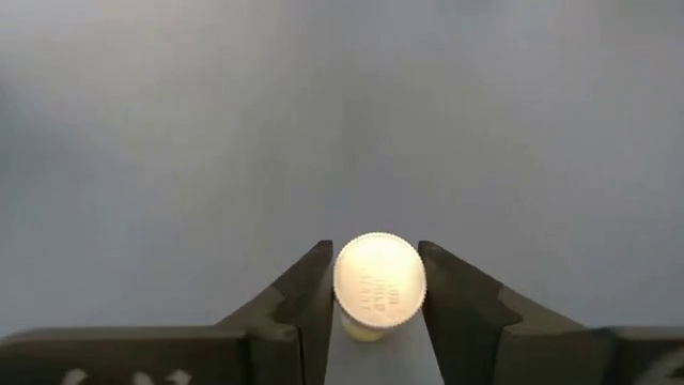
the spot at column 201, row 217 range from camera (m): 0.171
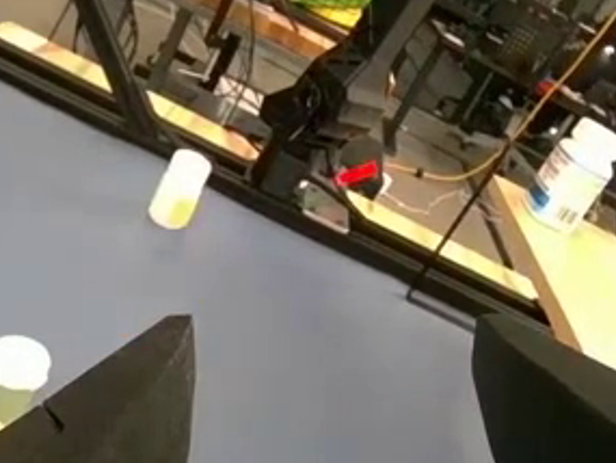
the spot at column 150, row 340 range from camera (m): 0.094
